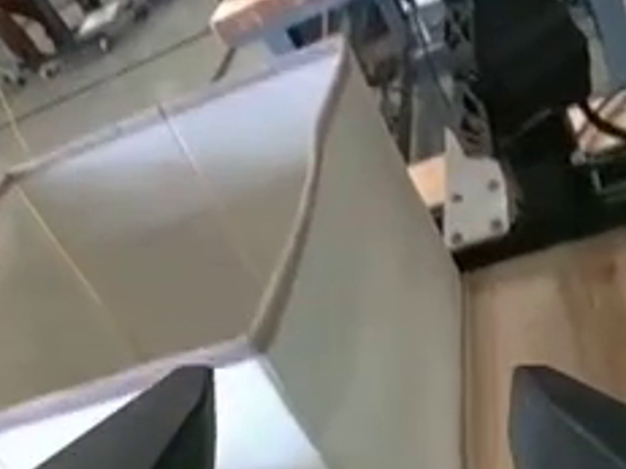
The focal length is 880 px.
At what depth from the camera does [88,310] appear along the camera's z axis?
2.222ft

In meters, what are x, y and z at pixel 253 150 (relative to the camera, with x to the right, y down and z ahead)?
(-0.041, -0.056, 0.592)

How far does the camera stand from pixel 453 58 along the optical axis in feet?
1.86

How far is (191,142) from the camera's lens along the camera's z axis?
602 mm

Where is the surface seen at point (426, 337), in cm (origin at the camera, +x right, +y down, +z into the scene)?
(6.8, 6.2, 53.0)

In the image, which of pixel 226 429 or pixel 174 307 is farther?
pixel 174 307

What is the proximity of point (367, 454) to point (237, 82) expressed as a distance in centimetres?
27.6

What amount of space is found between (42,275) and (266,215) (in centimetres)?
17.8

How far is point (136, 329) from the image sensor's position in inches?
27.55

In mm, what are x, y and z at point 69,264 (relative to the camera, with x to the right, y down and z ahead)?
(-190, 23, 678)

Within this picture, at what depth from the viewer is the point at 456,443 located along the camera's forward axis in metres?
0.52

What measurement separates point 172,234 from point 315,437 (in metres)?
0.32

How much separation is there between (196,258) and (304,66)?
177 millimetres

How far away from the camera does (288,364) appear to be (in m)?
0.35

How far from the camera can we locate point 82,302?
0.68 meters

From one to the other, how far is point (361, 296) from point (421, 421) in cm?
8.2

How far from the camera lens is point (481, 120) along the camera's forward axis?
58.5 centimetres

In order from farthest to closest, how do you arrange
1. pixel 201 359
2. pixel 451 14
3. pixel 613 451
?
1. pixel 451 14
2. pixel 201 359
3. pixel 613 451

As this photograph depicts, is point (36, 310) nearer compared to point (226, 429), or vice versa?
point (226, 429)

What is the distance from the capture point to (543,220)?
0.63 m

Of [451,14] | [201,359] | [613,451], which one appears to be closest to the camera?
[613,451]

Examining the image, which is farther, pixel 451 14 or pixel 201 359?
pixel 451 14

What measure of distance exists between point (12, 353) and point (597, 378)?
0.38m
